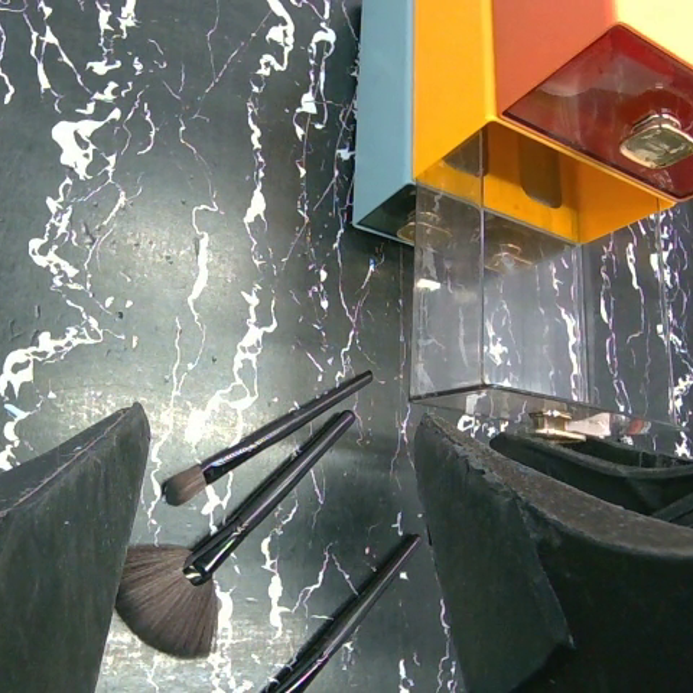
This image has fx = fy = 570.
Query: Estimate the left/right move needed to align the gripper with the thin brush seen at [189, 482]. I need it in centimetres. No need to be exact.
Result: Left 5 centimetres
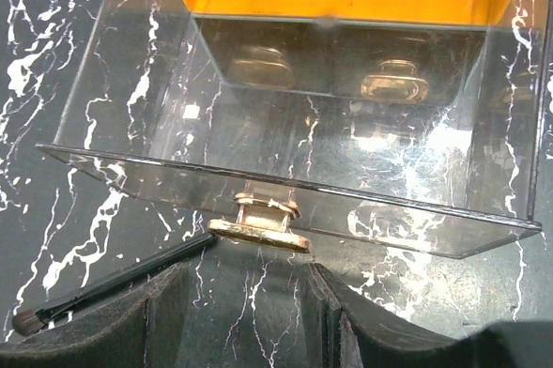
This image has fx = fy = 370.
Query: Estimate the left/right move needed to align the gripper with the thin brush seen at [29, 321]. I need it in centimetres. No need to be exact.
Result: Left 16 centimetres
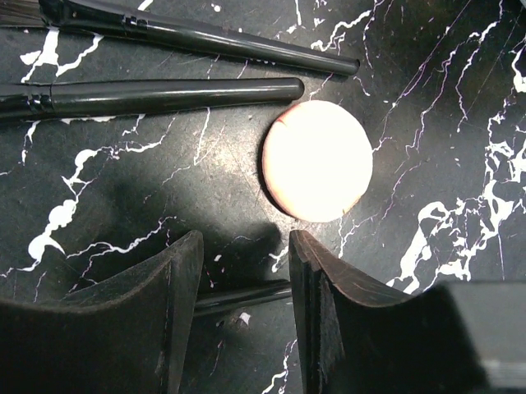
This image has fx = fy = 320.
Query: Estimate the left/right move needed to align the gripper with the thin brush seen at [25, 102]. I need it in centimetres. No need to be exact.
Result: Left 8 centimetres
